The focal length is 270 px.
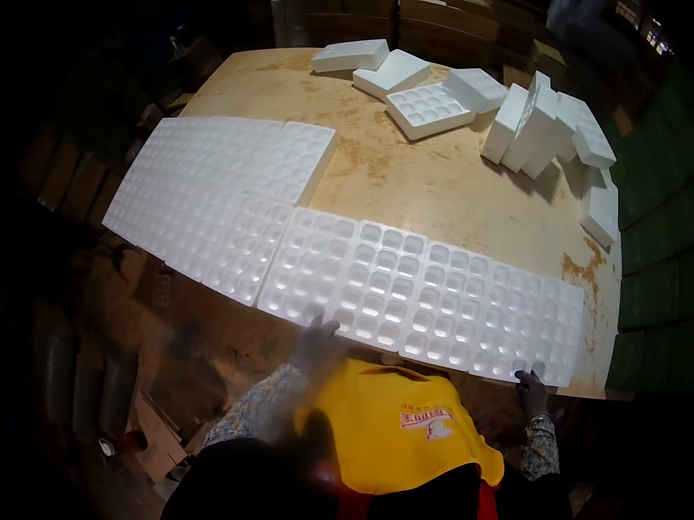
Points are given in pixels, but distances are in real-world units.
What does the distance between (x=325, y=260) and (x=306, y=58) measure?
3.424 ft

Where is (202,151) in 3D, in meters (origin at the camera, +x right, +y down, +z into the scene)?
(-0.540, -0.411, 0.842)

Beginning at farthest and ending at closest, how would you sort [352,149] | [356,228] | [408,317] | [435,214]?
[352,149], [435,214], [356,228], [408,317]

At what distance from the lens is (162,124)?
939mm

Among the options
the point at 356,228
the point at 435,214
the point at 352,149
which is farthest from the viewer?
the point at 352,149

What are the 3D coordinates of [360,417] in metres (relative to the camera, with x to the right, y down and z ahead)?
(0.021, 0.210, 0.313)

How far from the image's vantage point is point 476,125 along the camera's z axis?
32.33 inches

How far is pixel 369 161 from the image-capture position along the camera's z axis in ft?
2.671

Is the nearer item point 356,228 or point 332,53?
point 356,228

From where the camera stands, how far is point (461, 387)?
127.2 cm

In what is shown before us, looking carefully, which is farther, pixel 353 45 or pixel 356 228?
pixel 353 45

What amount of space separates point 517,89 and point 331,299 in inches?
37.95

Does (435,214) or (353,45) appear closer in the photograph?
(435,214)

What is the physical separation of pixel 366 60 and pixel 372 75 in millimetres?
80

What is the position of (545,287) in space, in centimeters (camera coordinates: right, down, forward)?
(55.9, 8.0, 59.3)

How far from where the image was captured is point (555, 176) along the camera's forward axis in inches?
29.83

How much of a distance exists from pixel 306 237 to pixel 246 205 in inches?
8.62

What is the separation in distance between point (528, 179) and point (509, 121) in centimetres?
24.6

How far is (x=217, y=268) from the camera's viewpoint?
69.5 centimetres

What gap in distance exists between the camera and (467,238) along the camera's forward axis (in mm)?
717

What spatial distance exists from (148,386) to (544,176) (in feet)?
7.848

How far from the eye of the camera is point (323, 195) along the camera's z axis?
0.787 m

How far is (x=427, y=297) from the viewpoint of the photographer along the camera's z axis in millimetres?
674
